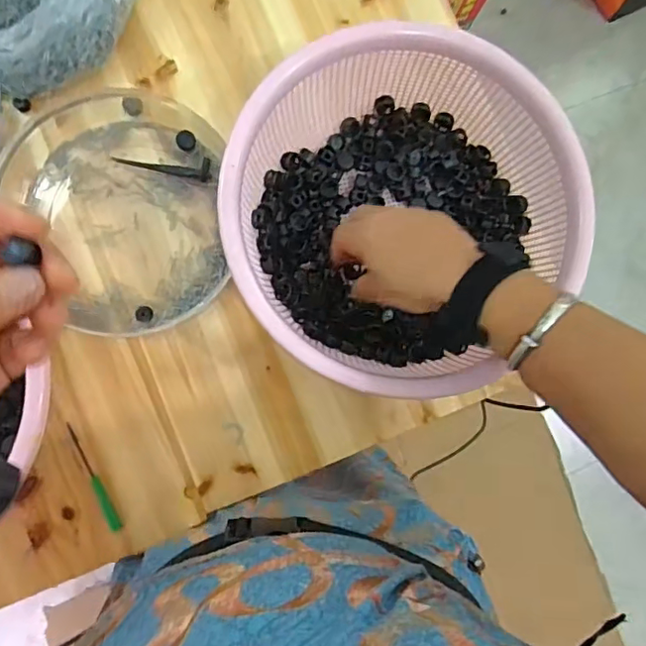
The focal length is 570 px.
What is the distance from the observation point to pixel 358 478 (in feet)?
2.150

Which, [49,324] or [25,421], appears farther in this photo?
[25,421]

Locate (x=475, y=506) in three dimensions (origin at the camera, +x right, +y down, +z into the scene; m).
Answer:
(0.436, 0.527, 1.627)

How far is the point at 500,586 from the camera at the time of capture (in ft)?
5.161

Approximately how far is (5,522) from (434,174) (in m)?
0.476

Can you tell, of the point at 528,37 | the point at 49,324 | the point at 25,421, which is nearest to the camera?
the point at 49,324

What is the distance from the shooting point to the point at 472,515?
5.387ft

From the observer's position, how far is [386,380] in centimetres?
42.3

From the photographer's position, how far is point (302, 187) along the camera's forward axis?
1.632ft

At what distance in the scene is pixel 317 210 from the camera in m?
0.499

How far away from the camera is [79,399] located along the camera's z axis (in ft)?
1.603

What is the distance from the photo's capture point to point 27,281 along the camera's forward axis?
21.9 cm

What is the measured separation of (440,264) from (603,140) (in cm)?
137.2

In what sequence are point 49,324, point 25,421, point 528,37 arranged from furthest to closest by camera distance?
point 528,37 > point 25,421 > point 49,324

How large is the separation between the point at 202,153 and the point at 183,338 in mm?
164

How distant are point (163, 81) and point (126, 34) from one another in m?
0.052

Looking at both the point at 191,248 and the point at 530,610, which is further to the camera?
the point at 530,610

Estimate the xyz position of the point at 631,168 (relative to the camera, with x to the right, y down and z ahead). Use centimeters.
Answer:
(78.2, -39.0, 143.8)

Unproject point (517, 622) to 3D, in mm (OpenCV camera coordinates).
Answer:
(523, 805, 1525)

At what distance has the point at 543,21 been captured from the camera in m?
1.422

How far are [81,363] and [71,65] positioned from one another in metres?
0.254

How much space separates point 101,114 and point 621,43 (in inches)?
51.52

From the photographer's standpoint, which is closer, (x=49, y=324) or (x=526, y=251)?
(x=49, y=324)
